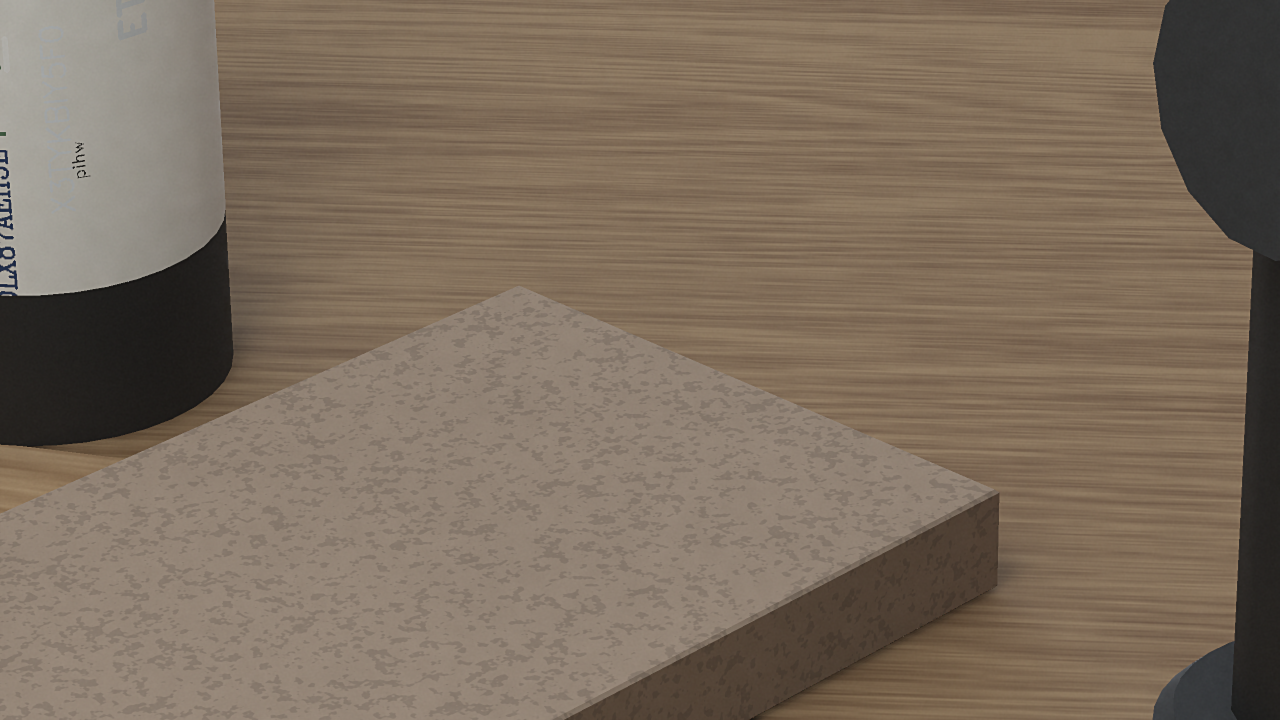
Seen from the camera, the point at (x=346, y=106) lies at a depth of 135.1 cm.
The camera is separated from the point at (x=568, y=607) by 104.6 cm.
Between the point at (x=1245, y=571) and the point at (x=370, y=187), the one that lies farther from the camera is the point at (x=370, y=187).
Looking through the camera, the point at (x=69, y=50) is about 112.7 cm away.
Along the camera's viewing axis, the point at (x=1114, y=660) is 107.4 cm out.
